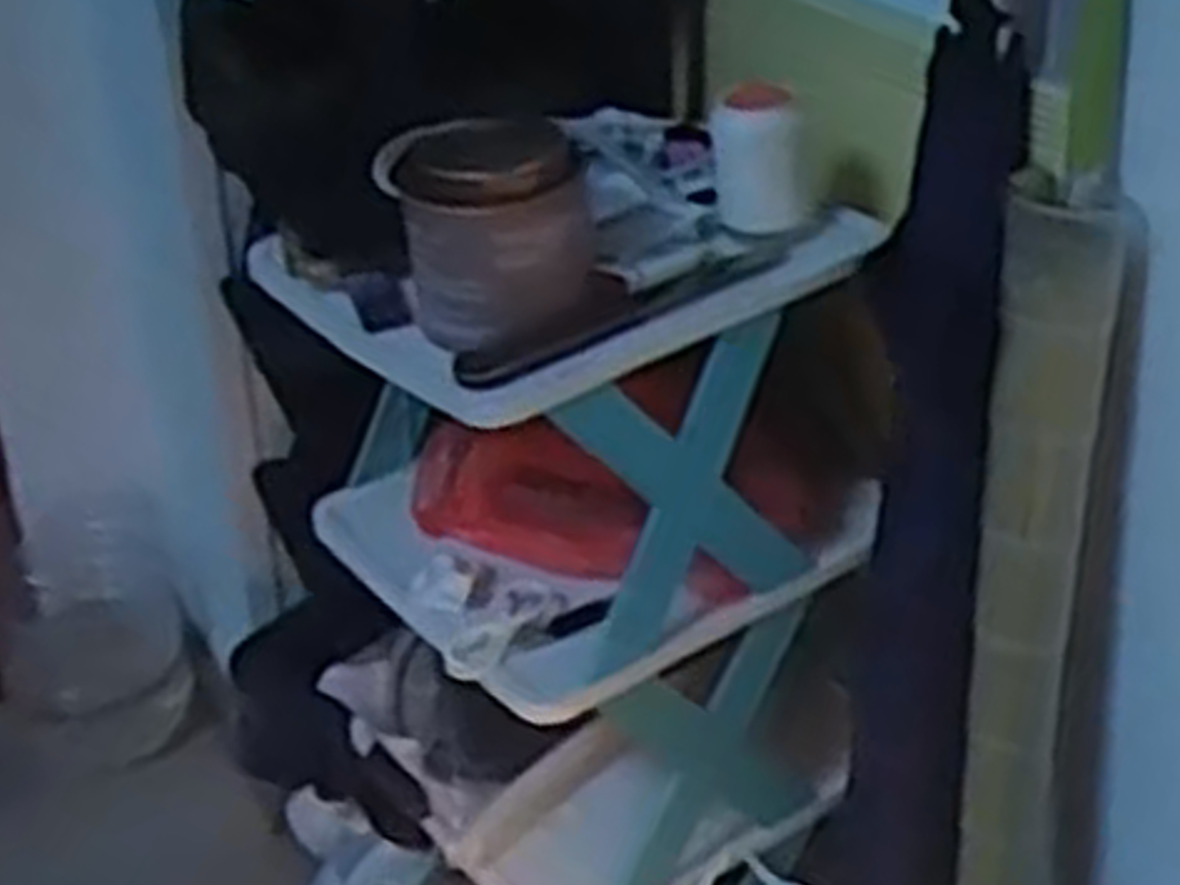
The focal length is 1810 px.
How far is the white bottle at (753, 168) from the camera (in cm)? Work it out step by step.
Edge pixels: (751, 81), (768, 236)
Physical size ≈ 7.7 cm
Size in the image = sqrt((768 - 751)^2 + (236 - 81)^2) = 156 px
Depth = focal length * physical size / size in the image = 1810 * 7.7 / 156 = 89.3 cm
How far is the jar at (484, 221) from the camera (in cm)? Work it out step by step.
Edge pixels: (484, 118), (484, 349)
Physical size ≈ 10.8 cm
Size in the image = 349 - 118 = 231 px
Depth = focal length * physical size / size in the image = 1810 * 10.8 / 231 = 84.6 cm
